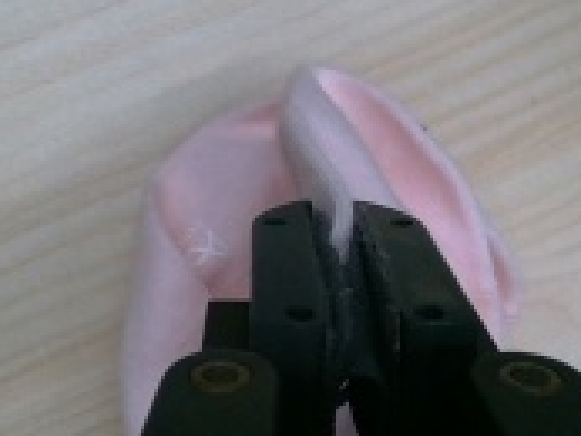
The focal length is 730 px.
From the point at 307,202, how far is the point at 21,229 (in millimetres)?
71

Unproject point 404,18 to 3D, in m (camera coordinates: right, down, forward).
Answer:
(0.026, -0.045, 0.167)

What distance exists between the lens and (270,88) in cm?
16.5

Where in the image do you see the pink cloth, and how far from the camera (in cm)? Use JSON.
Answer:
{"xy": [206, 219], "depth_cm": 14.5}

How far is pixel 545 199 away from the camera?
16.7cm

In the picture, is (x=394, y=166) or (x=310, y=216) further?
(x=394, y=166)

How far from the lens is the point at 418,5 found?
167mm

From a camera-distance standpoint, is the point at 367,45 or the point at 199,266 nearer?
the point at 199,266

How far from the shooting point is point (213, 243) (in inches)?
5.66

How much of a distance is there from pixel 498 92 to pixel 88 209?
0.10m

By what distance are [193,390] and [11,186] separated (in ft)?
0.35

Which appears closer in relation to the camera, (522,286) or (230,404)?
(230,404)

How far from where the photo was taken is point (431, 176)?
0.487 ft

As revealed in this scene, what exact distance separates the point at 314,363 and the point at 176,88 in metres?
0.10

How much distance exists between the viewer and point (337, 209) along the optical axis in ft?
0.40

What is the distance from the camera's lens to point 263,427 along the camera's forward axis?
0.07 m

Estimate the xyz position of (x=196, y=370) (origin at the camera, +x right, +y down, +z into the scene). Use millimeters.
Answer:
(-10, 16, 74)

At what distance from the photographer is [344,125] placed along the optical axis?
139mm
